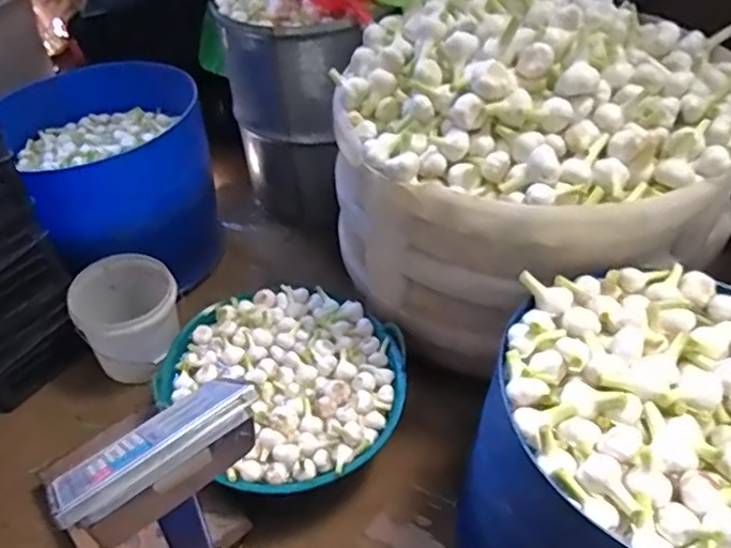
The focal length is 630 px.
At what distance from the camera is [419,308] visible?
1462 mm

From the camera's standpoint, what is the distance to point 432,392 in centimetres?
145.9

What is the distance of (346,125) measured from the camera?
1.382 m

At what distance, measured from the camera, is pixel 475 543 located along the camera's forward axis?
1.183m

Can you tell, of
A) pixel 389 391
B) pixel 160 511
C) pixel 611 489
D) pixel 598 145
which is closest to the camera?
pixel 160 511

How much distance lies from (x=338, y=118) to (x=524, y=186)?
46.3cm

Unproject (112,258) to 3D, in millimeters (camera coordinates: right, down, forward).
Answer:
(-668, -42, 1624)

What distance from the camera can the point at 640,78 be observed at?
4.195 feet

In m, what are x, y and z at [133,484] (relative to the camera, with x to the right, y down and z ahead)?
(-0.232, 0.211, 0.600)

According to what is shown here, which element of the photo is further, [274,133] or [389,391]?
[274,133]

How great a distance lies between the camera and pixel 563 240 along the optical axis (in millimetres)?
1170

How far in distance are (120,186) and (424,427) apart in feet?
3.122

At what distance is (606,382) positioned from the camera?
0.983 meters

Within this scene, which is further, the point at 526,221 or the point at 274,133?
the point at 274,133

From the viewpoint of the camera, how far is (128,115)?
206.3 centimetres

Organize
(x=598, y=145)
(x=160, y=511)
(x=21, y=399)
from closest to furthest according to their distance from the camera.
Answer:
1. (x=160, y=511)
2. (x=598, y=145)
3. (x=21, y=399)

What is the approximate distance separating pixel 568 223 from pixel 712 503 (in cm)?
49.5

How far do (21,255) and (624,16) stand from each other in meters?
1.371

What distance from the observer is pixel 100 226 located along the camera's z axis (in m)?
1.560

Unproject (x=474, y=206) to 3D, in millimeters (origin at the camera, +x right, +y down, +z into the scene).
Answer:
(193, -120, 1192)

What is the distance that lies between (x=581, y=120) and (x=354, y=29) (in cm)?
69.4

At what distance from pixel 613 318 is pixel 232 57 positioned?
55.56 inches

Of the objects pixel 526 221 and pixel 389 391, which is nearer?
pixel 526 221
